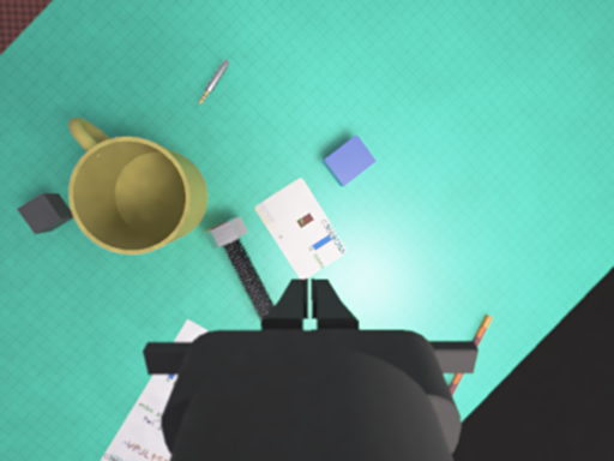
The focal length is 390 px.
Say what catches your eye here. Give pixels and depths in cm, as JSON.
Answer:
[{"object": "mug", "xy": [133, 191], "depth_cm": 36.2}, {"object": "block", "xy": [349, 161], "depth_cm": 35.8}, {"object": "bolt", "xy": [241, 262], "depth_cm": 35.7}, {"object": "plug", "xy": [215, 79], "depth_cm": 35.5}, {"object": "card", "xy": [301, 228], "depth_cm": 38.2}, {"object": "cube", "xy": [46, 213], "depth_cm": 33.6}]

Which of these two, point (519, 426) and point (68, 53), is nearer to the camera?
point (68, 53)

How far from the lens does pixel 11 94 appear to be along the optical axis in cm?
34.9

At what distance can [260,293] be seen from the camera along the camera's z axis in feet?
1.182

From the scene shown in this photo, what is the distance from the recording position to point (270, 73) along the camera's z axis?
0.367 meters

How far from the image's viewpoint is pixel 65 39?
34.9 cm

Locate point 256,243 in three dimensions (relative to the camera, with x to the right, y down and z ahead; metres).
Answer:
(-0.049, 0.012, 0.380)

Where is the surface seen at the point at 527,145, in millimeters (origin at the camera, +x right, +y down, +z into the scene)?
(221, -85, 395)

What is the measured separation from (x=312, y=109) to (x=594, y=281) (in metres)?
0.345

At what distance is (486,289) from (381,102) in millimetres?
218

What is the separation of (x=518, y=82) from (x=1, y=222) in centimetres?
50.8

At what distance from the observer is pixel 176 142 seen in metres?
0.365

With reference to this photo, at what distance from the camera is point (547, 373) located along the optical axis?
0.680m

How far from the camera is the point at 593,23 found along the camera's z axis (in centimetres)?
38.9

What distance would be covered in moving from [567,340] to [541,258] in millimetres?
402

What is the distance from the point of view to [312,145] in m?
0.376

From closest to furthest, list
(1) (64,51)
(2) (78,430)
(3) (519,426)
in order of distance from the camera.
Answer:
(1) (64,51) < (2) (78,430) < (3) (519,426)

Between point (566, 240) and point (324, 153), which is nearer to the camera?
point (324, 153)
